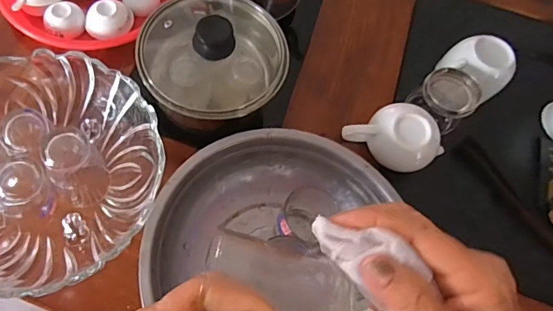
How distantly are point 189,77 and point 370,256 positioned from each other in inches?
11.54

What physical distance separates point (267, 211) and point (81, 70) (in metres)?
0.25

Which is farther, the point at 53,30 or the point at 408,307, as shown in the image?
the point at 53,30

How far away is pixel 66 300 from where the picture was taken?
446 millimetres

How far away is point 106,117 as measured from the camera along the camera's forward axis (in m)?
0.45

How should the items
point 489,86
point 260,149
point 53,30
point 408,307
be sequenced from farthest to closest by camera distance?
point 489,86 > point 53,30 > point 260,149 > point 408,307

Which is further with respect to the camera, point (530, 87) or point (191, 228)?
point (530, 87)

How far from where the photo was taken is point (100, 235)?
420 millimetres

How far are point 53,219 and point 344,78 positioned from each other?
38.9 centimetres

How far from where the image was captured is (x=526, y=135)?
0.62m

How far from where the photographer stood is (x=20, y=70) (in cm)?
45.2

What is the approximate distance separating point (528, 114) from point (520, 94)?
29 mm

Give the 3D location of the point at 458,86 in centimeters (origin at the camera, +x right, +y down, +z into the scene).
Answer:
(20.7, -8.3, 55.8)

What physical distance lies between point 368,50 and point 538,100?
0.22 m

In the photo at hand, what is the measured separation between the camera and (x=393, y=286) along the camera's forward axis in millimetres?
244

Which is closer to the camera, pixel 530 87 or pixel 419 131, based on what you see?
pixel 419 131

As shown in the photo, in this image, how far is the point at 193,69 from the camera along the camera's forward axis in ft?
1.54

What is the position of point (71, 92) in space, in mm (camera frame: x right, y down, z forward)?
(-224, -68, 452)

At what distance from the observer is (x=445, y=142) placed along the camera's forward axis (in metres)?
0.59

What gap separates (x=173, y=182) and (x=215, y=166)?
4.9cm

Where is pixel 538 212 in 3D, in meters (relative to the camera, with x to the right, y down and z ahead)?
(0.290, 0.061, 0.569)

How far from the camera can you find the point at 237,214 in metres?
0.50

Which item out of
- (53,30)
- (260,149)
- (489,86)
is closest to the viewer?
(260,149)
